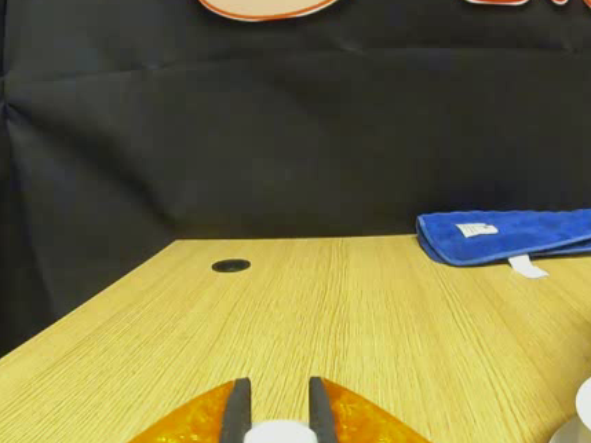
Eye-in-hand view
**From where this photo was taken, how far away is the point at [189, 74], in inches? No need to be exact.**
Roughly 24 in from the viewpoint.

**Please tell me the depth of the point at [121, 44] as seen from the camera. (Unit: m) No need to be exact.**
Its depth is about 0.59 m.

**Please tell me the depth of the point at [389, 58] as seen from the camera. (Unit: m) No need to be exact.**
About 0.58 m.

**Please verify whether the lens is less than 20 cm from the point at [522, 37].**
no

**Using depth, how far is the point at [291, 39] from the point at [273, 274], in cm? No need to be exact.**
approx 38 cm

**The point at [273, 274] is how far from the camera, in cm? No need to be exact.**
Around 58 cm.

